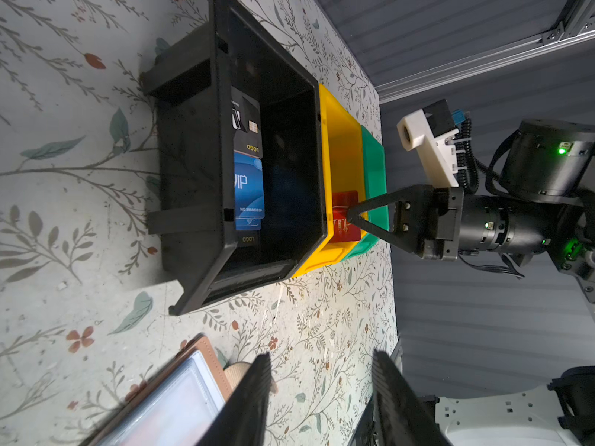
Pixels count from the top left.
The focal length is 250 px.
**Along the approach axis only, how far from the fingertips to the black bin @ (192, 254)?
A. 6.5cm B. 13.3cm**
A.

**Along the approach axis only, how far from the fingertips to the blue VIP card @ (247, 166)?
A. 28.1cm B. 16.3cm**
B.

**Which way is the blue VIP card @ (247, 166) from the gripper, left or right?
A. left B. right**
A.

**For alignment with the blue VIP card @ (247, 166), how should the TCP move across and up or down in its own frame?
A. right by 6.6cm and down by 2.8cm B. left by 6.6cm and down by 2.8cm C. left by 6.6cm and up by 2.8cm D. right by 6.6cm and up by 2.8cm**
C.

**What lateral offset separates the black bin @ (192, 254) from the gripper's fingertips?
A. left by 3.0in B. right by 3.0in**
A.

